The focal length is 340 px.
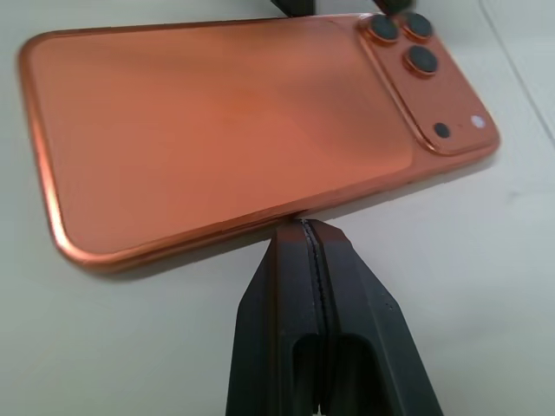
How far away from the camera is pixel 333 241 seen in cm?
7.7

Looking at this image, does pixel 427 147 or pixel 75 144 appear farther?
pixel 427 147

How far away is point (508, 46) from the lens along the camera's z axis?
18.0 centimetres

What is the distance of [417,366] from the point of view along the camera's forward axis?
5.5cm

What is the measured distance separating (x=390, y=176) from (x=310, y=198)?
0.107 ft

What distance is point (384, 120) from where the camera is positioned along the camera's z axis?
12.4cm

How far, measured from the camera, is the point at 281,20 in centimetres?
13.1

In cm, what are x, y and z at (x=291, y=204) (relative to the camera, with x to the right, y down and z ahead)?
(0.5, -0.1, 9.7)

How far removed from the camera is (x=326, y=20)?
13.8 centimetres

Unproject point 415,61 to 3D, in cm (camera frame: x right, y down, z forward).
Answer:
(5.7, -5.9, 13.6)

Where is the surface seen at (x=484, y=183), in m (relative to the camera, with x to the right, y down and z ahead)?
(0.083, -0.010, 0.133)

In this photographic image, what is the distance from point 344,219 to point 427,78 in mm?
75

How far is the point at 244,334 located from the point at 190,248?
0.03 metres

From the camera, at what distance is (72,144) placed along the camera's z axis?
0.290 feet

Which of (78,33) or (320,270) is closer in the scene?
(320,270)

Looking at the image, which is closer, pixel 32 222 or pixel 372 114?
pixel 32 222

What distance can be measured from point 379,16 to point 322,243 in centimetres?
11.4

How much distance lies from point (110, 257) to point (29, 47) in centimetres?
6.7

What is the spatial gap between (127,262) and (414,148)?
10.1 cm

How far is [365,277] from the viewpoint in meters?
0.07

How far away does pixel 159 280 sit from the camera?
3.45 inches
